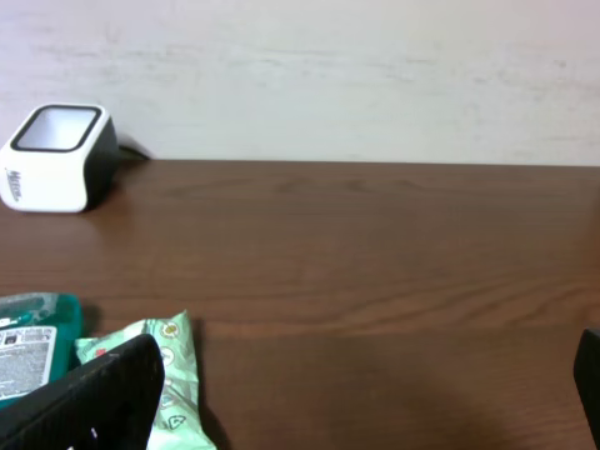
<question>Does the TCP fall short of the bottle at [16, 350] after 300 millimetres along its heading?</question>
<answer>no</answer>
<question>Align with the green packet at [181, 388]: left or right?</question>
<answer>left</answer>
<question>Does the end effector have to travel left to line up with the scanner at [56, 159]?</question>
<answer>yes</answer>
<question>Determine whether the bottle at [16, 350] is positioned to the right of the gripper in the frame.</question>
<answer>no</answer>
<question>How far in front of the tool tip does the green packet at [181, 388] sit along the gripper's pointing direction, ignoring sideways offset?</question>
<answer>about 11.0 centimetres</answer>
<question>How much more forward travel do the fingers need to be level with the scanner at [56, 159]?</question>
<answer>about 32.0 centimetres</answer>
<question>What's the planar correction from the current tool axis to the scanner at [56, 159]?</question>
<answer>left by 31.0 centimetres; down by 3.8 centimetres</answer>
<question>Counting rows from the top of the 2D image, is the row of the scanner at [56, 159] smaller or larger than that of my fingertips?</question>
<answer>smaller</answer>
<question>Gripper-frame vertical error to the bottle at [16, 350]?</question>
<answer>down by 9.7 centimetres</answer>
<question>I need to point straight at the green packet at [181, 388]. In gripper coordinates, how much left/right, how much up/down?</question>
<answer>left by 11.1 centimetres; down by 12.3 centimetres</answer>
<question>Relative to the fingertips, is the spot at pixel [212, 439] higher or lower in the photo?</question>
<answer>lower</answer>
